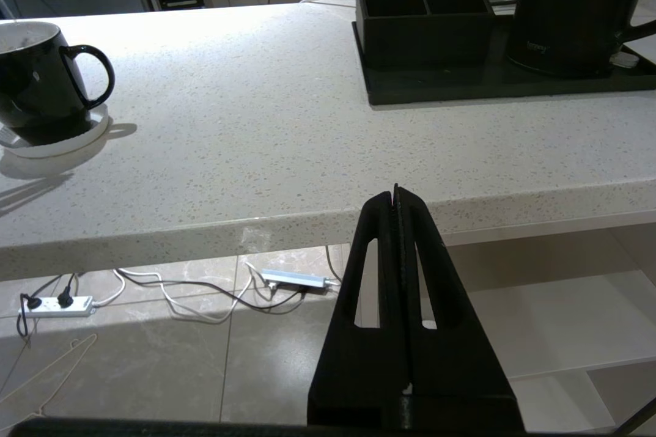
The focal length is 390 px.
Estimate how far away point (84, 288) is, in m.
1.355
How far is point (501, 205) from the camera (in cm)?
32.8
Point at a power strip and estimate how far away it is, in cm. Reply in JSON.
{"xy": [81, 309], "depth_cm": 129.2}
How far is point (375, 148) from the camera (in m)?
0.378
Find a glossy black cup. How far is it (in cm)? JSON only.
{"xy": [26, 86], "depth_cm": 34.3}
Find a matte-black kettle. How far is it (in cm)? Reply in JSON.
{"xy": [572, 31], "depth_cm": 44.0}
